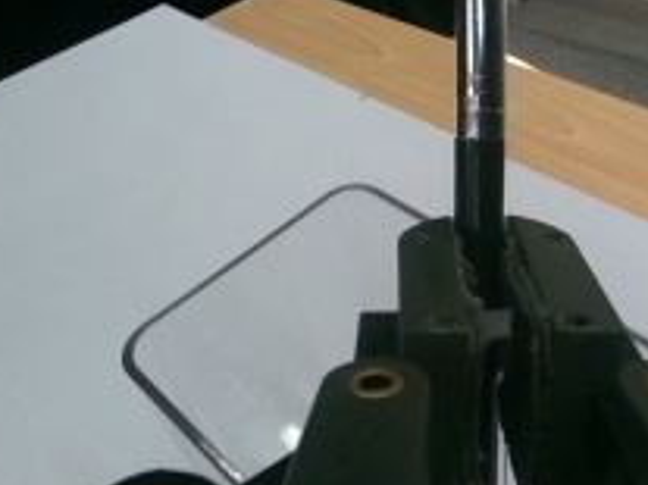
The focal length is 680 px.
### Tell which is farther away: the spot at pixel x=327, y=89 or the spot at pixel x=608, y=89. Tell me briefly.
The spot at pixel x=608, y=89, by depth.

### The spot at pixel x=577, y=377 — depth? Round it. Tell me briefly.
Close to 7 centimetres.

### What's the camera depth reading for the spot at pixel x=270, y=336? Round it. Tell me briefly.
Roughly 15 centimetres from the viewpoint.

### Depth reading at the spot at pixel x=267, y=220? Round it. Answer in a sentence.
The spot at pixel x=267, y=220 sits about 30 centimetres away.

### Which is closer to the camera if you compare the spot at pixel x=133, y=111 and the spot at pixel x=361, y=439? Answer in a sentence.
That would be the spot at pixel x=361, y=439.

